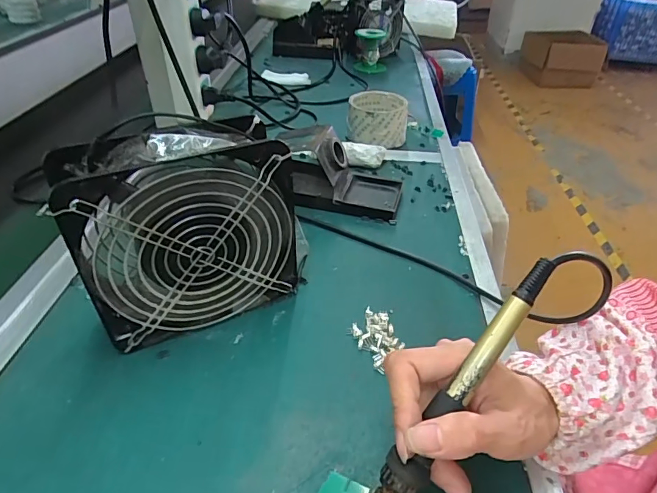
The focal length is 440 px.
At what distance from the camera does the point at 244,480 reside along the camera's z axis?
0.275m

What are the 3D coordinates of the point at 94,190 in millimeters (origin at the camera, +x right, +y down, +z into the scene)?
(-137, -33, 272)

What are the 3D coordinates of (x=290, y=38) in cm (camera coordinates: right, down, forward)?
(-8.2, -45.0, 96.9)

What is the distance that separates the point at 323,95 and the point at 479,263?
496mm

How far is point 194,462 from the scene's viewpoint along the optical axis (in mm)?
285

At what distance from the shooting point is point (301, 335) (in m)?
0.367

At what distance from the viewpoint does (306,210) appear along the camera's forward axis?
19.87 inches

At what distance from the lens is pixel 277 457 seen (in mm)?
287

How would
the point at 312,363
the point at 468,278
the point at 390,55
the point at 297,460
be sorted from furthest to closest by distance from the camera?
1. the point at 390,55
2. the point at 468,278
3. the point at 312,363
4. the point at 297,460

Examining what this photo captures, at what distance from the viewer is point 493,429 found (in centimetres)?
21.0

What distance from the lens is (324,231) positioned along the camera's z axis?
1.554ft

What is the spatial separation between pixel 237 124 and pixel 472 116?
2.016m

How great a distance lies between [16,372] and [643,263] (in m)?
2.023

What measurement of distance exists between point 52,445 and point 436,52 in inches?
83.16

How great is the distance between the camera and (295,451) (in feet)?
0.949

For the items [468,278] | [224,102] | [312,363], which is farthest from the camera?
[224,102]

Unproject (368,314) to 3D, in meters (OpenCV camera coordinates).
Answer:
(0.034, 0.058, 0.374)

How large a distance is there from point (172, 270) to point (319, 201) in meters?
0.215

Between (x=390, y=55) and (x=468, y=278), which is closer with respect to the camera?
(x=468, y=278)

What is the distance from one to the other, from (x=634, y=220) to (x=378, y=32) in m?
1.675

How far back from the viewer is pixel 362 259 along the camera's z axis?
0.440 meters

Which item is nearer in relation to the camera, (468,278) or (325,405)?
(325,405)

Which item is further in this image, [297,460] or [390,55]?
[390,55]
